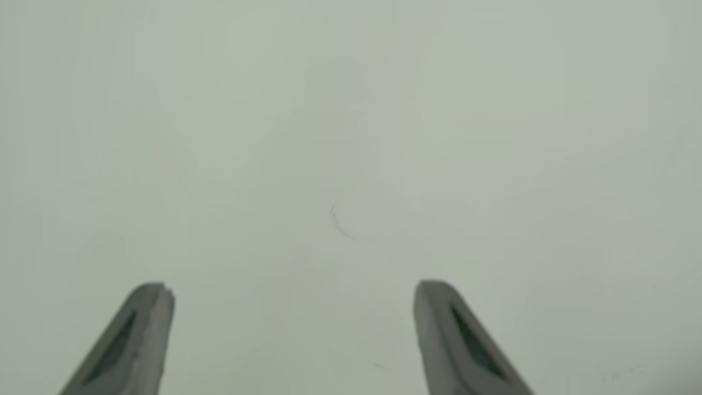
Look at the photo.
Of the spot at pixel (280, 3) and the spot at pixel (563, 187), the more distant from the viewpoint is the spot at pixel (563, 187).
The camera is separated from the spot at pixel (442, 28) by 55.7 cm.
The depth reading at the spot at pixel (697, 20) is 58.7 cm.
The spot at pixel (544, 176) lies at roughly 62.3 cm from the camera.
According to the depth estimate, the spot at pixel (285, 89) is 55.6 cm from the camera.
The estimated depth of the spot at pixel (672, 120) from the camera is 61.9 cm.
